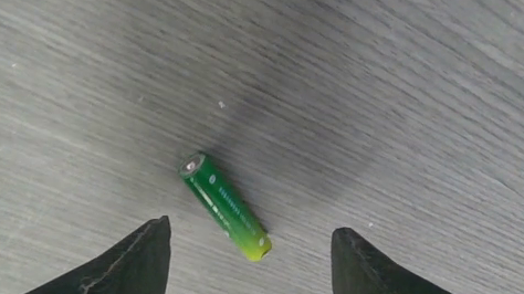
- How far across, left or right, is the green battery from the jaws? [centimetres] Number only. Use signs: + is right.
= -1.3
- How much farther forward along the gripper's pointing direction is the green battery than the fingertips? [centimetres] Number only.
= 1.0
